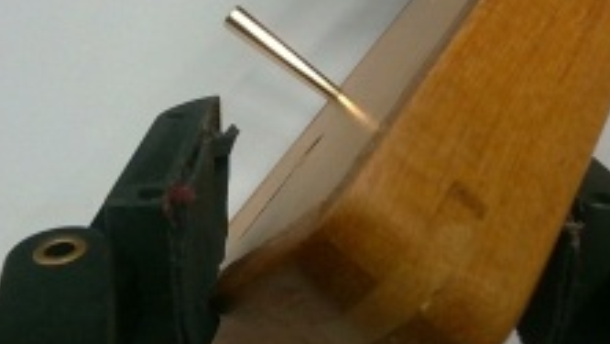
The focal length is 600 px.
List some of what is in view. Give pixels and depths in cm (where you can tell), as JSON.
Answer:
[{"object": "board", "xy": [479, 141], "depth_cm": 6.7}, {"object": "peg", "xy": [289, 59]}]

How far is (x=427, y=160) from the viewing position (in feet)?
0.212

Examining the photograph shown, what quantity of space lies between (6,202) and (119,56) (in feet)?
0.251

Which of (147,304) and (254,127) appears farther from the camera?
(254,127)

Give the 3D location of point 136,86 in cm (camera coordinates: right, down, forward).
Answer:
(-6.7, -3.4, 23.2)

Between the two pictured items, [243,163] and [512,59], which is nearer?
[512,59]

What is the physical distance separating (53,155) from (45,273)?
16.1cm

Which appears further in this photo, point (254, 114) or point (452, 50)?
point (254, 114)

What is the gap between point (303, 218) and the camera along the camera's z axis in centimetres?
6.5

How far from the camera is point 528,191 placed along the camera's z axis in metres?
0.067

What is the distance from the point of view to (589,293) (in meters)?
0.078

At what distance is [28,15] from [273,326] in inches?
9.78

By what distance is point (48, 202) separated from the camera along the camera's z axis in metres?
0.201

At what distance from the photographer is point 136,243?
2.92 inches

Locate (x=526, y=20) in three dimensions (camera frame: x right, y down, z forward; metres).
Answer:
(0.028, -0.019, 0.075)

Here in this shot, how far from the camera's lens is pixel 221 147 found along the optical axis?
0.099 metres

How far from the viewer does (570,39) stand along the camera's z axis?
0.250ft
